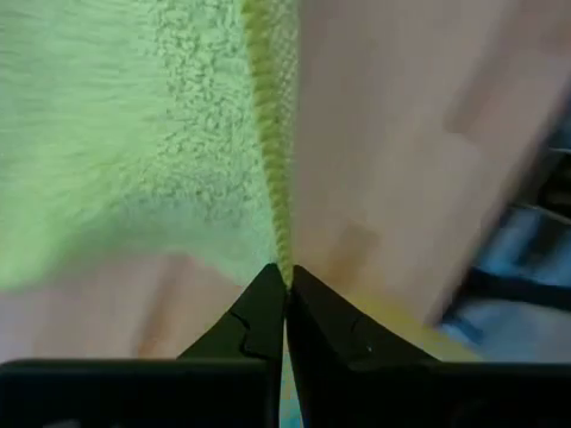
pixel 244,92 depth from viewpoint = 6 inches
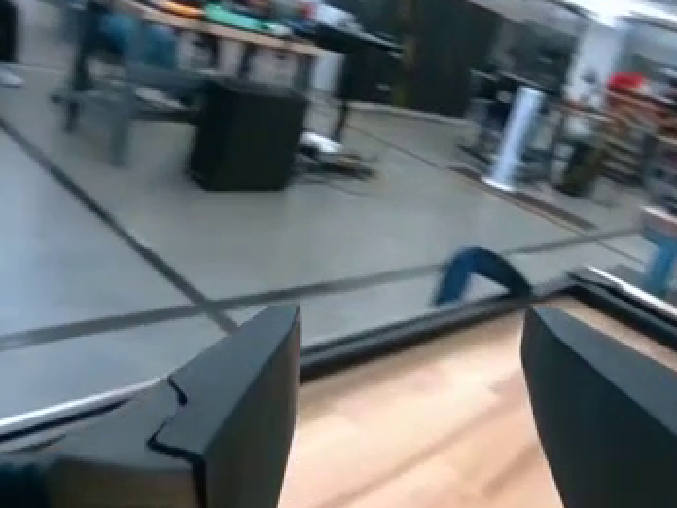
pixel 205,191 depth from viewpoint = 127 inches
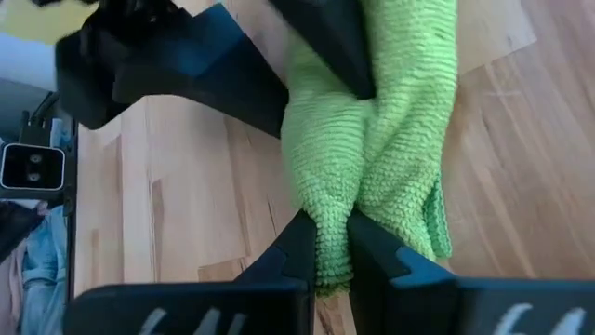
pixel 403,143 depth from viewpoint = 4 inches
